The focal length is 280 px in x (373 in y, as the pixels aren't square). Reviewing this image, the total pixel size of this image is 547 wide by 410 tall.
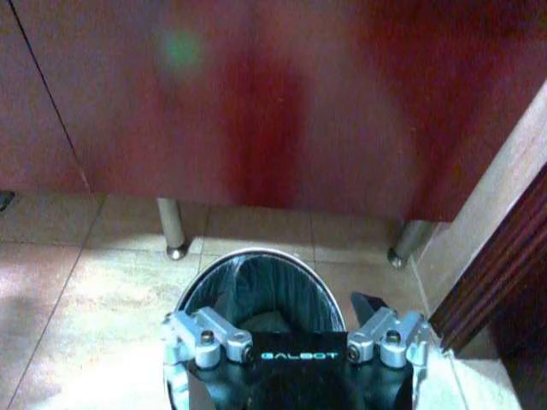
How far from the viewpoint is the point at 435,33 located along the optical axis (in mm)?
381

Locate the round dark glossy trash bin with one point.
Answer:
[252,286]

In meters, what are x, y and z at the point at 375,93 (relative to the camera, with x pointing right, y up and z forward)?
(0.155, 0.136, 0.431)

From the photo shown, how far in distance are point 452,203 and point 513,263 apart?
5.27 inches

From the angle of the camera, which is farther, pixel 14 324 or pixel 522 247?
pixel 14 324

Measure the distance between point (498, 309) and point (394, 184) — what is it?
10.21 inches

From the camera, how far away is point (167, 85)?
41.9 cm

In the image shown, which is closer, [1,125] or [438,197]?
[1,125]

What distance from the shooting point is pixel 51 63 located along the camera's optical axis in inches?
15.55

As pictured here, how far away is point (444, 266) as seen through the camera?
63.1 cm

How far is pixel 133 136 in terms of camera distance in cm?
46.6

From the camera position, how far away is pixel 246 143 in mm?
479

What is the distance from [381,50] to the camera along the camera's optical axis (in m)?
0.394

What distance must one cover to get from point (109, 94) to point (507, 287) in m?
0.709

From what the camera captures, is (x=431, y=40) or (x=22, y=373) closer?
(x=431, y=40)

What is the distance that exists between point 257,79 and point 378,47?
17.6 cm

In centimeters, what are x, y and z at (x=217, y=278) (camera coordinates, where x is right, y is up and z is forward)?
(-8.6, -7.4, 40.6)

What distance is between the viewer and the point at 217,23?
0.371m
